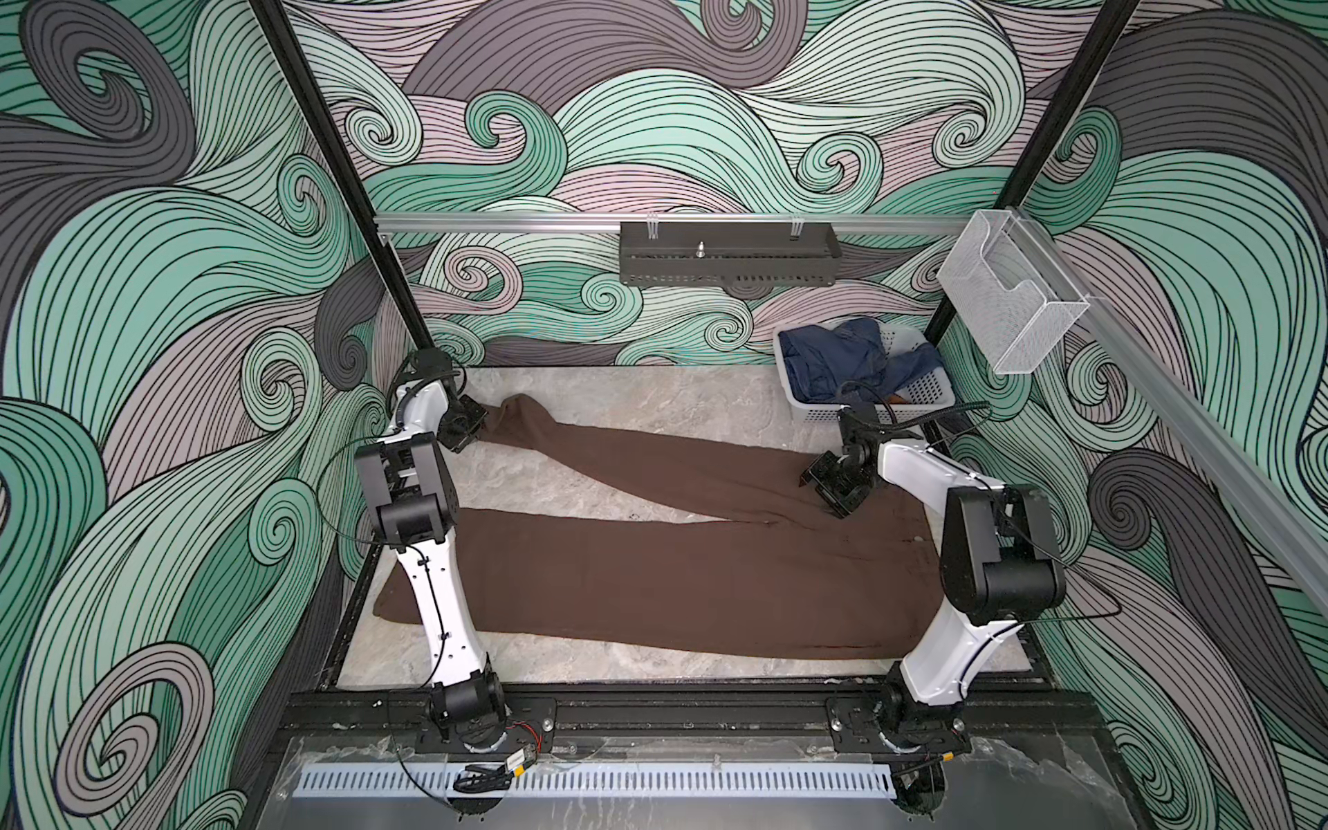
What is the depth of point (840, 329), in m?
1.193
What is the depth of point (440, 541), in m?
0.629
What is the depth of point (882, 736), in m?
0.727
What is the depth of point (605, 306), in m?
1.162
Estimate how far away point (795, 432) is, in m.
1.123
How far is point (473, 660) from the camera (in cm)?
65.0
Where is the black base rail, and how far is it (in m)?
(908, 712), 0.649 m
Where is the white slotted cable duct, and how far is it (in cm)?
(398, 778), 70.4 cm
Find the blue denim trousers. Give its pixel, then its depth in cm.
(845, 361), 114.8 cm
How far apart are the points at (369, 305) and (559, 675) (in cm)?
78.6
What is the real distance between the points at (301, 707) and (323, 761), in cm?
10.0
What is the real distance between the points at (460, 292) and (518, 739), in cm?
87.7
